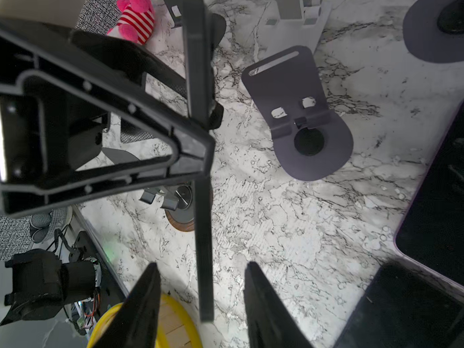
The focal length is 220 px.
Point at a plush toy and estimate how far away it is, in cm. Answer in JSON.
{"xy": [134, 28], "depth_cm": 46.9}
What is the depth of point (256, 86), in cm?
20.6
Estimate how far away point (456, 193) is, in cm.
18.7
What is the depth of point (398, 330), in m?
0.19
